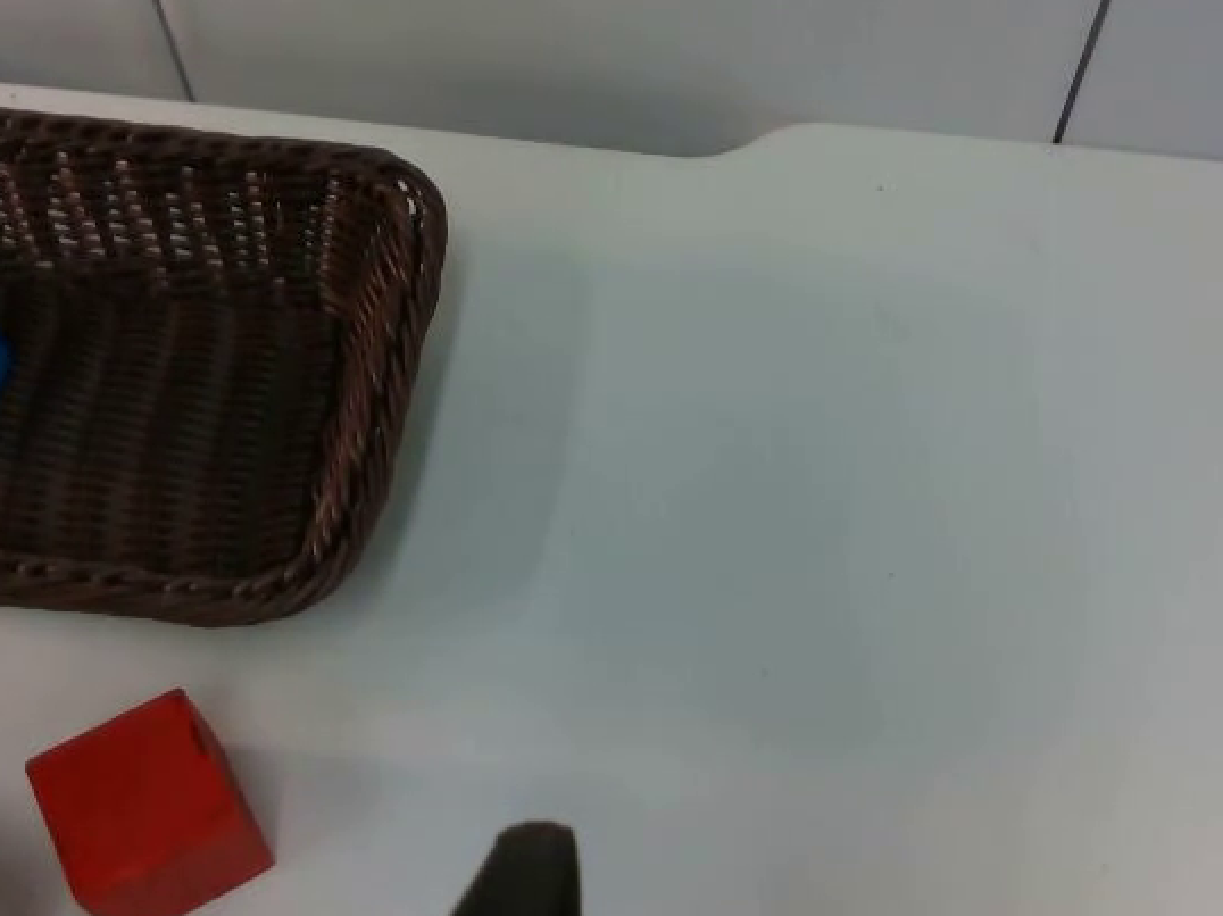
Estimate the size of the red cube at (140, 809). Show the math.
True span ≈ 6.4 cm
Opposite edges: (99, 727), (191, 910)
Span in pixels = √((191 − 99)² + (910 − 727)²) = 205 px
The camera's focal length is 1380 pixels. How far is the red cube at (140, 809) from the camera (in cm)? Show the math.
Distance from the camera = focal length × true span / span in pixels = 1380 × 6.4 / 205 = 43.1 cm
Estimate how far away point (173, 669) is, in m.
0.48
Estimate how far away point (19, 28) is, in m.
0.63
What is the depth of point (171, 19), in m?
0.62
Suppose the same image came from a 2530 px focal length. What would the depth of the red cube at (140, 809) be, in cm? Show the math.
Distance from the camera = focal length × true span / span in pixels = 2530 × 6.4 / 205 = 79.0 cm
